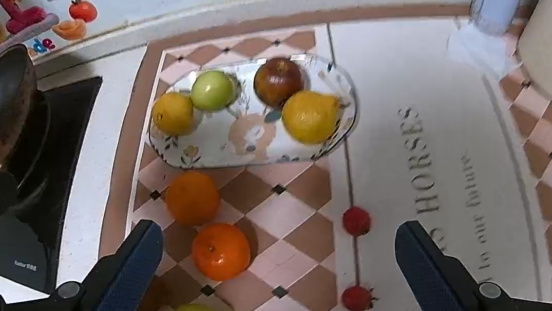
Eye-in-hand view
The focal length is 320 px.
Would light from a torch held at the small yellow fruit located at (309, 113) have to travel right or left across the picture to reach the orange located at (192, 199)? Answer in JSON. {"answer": "left"}
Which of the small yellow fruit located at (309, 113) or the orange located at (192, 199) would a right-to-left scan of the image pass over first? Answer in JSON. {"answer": "the small yellow fruit"}
